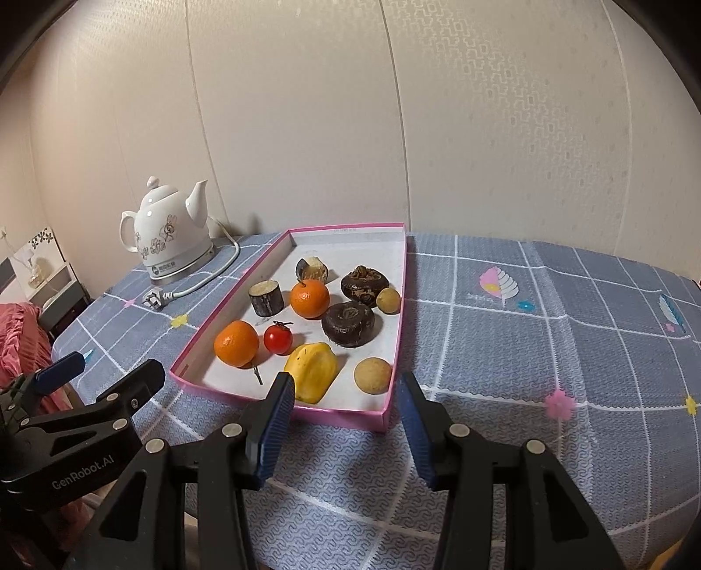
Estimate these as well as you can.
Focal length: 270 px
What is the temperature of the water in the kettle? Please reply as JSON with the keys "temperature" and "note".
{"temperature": null, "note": "The photo can't show how hot the water is, or whether there is any inside."}
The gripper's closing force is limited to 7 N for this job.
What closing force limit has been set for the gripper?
The gripper's closing force is limited to 7 N.
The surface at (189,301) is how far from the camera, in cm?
35 cm
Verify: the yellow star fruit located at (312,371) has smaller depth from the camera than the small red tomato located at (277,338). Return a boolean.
true
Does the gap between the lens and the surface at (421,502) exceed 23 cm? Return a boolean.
false
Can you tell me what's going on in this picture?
A black two-fingered gripper faces a table with a blue-gray patterned cloth, where a pink-edged tray holds assorted fruits and mushroom-like items beside a floral electric kettle.
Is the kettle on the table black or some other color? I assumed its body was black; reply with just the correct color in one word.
White
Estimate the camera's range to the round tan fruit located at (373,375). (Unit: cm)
18 cm
